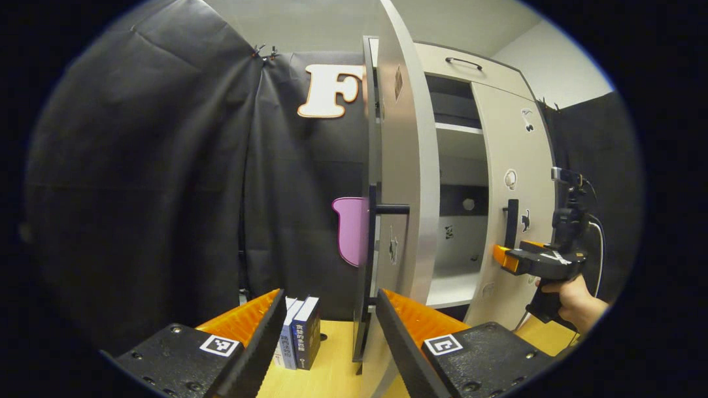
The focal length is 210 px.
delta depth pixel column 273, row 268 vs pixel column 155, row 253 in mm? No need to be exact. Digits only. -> 384
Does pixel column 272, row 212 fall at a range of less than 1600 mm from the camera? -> yes
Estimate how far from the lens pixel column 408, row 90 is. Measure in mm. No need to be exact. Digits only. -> 152
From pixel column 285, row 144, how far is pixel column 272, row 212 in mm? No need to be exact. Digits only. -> 284
